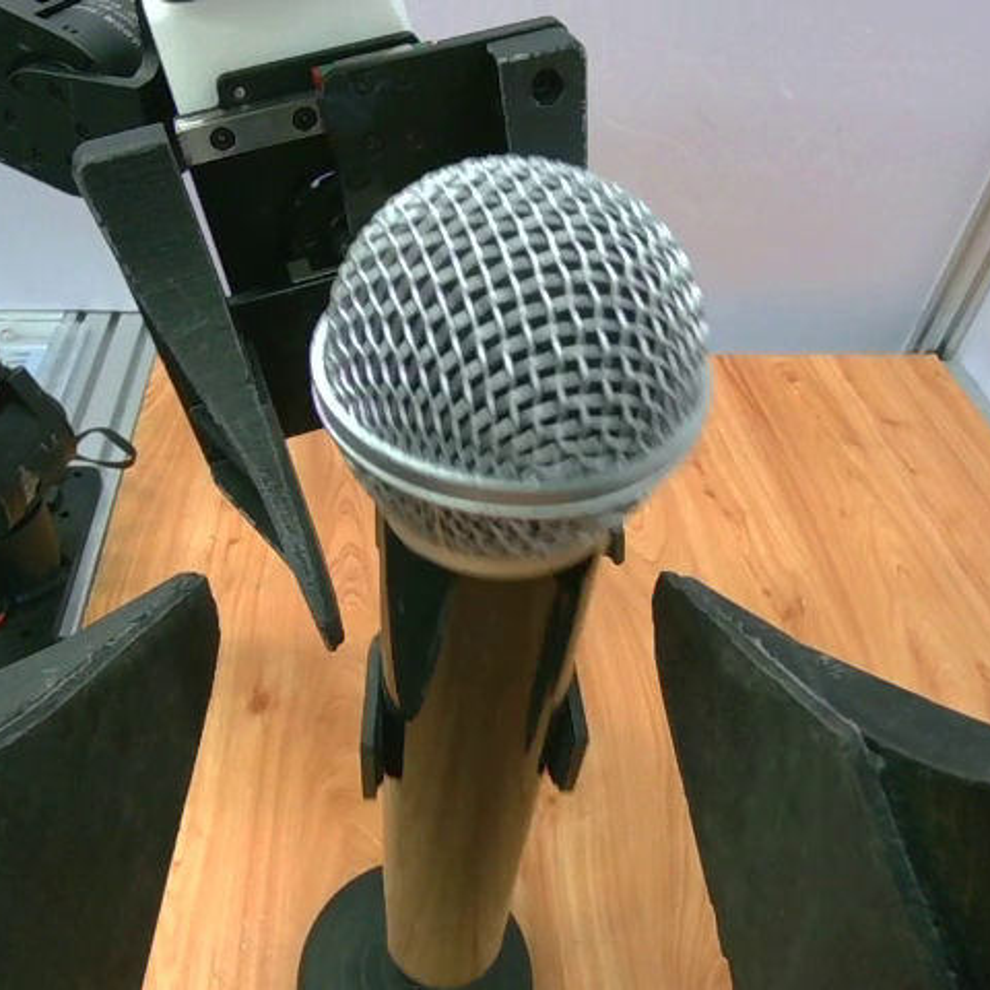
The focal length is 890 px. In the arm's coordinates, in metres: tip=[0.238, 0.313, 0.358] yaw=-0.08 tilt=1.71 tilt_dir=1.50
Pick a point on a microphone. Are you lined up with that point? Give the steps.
Microphone: at (510, 335)
Spot straight below the gripper: (409, 596)
Error right in the image ≈ 0.009 m
Error up in the image ≈ -0.011 m (as if seen from straight overhead; perspective puts the point's pixel above the landing spot)
Image right, in the arm's axes = (cos(yaw), sin(yaw)) = (cos(-0.08), sin(-0.08)) = (0.997, -0.080)
Image up, in the arm's axes = (-sin(yaw), cos(yaw)) = (0.080, 0.997)
Move = error right × image right + error up × image up = 0.009 × (0.997, -0.080) + (-0.011) × (0.080, 0.997) = (0.008, -0.012) m
New position = tip + move = (0.238, 0.313) + (0.008, -0.012) = (0.246, 0.301) m
Length of the move = √(0.008² + (-0.012)²) = 0.014 m
Lined up (within 0.02 m)? 0.014 < 0.02, so yes
